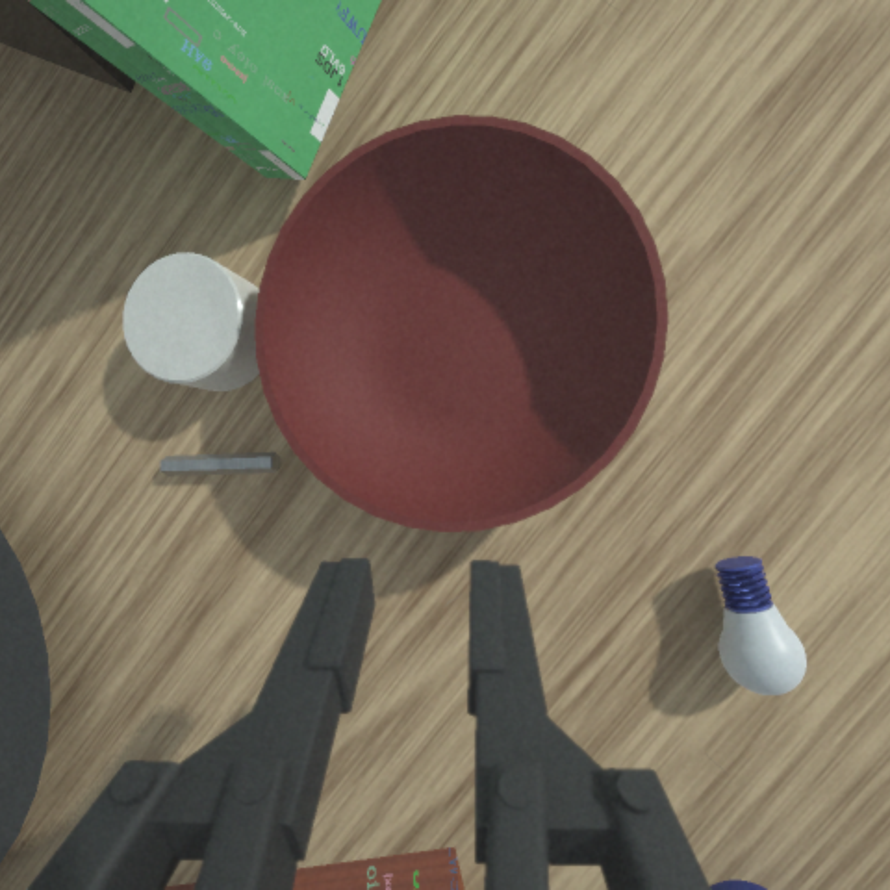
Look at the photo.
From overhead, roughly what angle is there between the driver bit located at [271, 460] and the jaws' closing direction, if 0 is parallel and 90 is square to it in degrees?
3°
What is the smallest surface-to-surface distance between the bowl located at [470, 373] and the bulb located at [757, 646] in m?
0.053 m
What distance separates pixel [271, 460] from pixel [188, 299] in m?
0.063 m
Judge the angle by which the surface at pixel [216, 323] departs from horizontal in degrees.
0°
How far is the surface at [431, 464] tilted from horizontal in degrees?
38°
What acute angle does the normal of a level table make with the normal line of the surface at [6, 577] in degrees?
20°
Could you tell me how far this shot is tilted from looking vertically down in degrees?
11°
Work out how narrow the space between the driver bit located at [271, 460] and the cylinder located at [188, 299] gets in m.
0.025 m
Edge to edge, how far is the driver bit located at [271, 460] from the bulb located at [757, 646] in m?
0.158 m
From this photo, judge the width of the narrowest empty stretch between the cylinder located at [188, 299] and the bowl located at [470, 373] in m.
0.015 m
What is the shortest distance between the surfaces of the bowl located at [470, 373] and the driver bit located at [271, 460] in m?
0.029 m
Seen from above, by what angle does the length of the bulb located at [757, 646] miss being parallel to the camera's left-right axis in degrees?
77°
